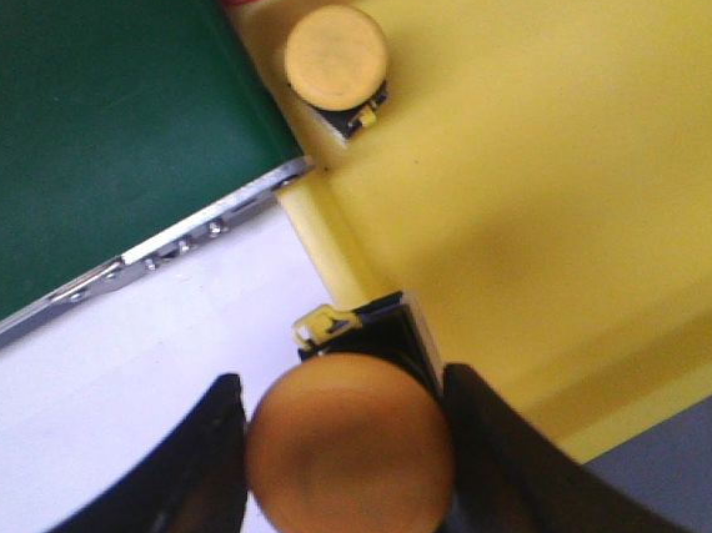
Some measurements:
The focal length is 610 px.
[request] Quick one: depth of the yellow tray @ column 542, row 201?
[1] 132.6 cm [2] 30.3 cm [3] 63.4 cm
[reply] 2
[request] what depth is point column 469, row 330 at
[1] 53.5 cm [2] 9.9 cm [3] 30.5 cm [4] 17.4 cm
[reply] 3
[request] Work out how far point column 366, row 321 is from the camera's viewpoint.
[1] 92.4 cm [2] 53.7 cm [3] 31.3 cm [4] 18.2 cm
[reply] 4
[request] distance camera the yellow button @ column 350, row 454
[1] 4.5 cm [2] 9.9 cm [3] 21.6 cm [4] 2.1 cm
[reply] 2
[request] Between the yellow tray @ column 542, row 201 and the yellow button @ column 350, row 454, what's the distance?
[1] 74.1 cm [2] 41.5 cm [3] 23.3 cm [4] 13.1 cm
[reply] 3
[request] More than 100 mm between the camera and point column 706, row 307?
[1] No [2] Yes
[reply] 2
